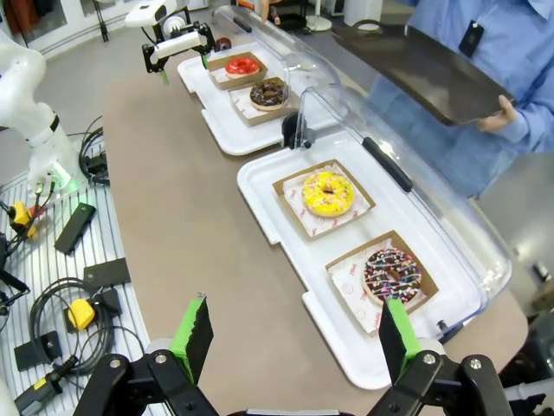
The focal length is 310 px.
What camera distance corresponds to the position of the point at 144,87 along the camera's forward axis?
31.86 inches

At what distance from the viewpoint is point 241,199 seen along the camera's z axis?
1.909ft

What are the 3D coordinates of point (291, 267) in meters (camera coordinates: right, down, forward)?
(0.023, 0.084, 0.507)

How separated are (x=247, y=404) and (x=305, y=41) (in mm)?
3105

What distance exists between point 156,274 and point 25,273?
19.24 inches

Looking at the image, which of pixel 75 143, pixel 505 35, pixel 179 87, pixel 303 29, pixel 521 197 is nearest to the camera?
pixel 505 35

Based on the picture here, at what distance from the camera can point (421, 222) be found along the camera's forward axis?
0.543 meters

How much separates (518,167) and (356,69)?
1.574 meters

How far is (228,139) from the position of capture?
2.184 ft

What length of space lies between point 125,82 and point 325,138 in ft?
2.150

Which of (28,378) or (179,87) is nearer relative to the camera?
(28,378)

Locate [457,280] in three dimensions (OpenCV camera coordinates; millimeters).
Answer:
(314, 112, 478)

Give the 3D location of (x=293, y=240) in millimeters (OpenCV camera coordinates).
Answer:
(28, 41, 525)

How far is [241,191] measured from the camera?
55.8cm

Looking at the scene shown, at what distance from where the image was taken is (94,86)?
231.3 cm

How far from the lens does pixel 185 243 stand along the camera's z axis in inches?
20.93

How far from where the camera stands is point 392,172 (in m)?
0.361

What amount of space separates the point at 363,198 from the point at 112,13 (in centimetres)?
401.7

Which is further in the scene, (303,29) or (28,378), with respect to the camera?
(303,29)

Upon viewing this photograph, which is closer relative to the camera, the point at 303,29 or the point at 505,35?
the point at 505,35

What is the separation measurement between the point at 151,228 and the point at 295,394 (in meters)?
0.380

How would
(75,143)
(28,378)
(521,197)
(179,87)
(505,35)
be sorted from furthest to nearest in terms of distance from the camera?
(521,197)
(75,143)
(179,87)
(28,378)
(505,35)

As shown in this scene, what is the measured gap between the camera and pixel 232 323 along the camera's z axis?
45.5 centimetres
